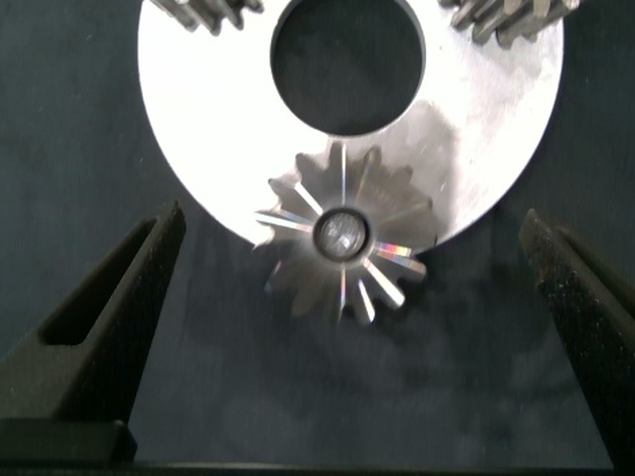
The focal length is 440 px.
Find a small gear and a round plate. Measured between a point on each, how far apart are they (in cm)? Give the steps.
Small gear: at (353, 220), depth ≈ 12.3 cm
Round plate: at (465, 134), depth ≈ 14.6 cm
Offset in the image plane ≈ 4.9 cm
Depth offset = 14.6 - 12.3 = 2.3 cm
Distance = √(offset in the image plane² + depth offset²) = √(4.9² + 2.3²) = 5.4 cm
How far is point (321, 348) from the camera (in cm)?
16.8
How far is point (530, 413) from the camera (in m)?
0.171
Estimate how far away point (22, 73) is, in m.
0.154
